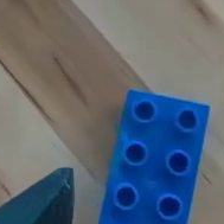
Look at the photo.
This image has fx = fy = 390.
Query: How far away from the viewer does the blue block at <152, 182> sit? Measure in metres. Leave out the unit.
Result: 0.141
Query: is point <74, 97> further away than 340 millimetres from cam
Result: No.
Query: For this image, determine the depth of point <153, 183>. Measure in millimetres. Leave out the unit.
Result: 141
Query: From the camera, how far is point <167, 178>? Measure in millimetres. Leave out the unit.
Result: 140
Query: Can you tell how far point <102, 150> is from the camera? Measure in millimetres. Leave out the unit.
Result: 166
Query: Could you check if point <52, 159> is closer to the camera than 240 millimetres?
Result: Yes.
